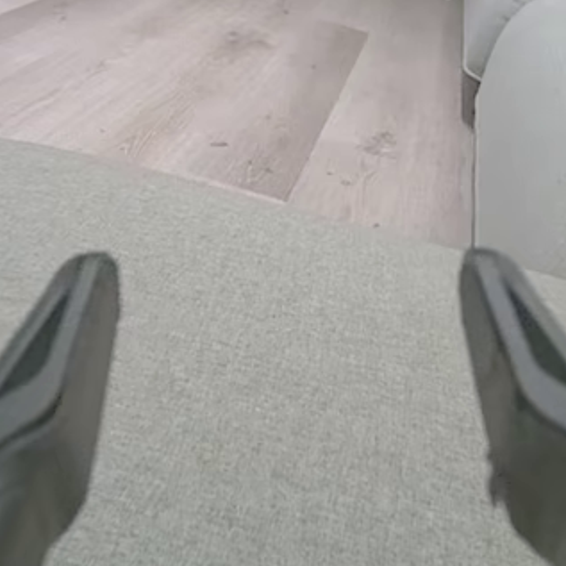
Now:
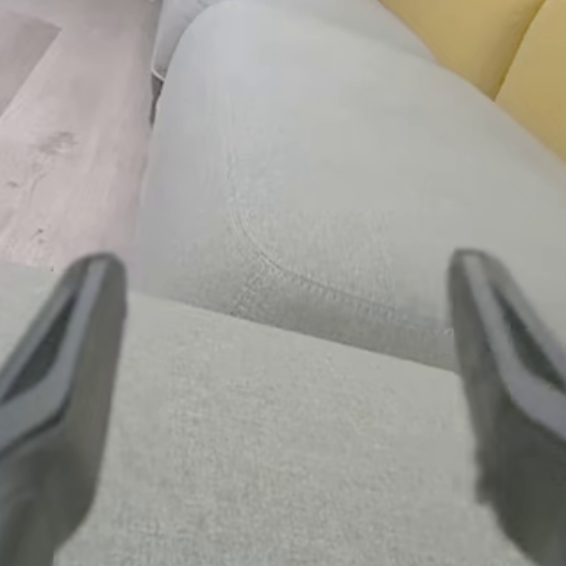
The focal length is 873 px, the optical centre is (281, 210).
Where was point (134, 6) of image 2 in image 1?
[432, 7]
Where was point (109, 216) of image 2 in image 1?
[436, 212]
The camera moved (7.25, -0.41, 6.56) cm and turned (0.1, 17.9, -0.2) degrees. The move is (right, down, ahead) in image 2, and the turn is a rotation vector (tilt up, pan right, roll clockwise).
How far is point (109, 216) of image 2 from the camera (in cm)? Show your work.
Same point in image 1: (436, 212)
Lens distortion: small
Corrected for the turn = (436, 212) rotated by (-0.1, -17.9, 0.2) degrees = (161, 214)
Parallax in x = 161 - 109 = 52 px
Pixels from centre = 161 - 281 = -120 px
Depth = (focal length * move right - pixels from centre * move ahead) / parallax = (873 * 7.25 - (-120) * 6.56) / 52 = (6329.25 - (-787.2)) / 52 = 7116.45 / 52 = 136.9 cm
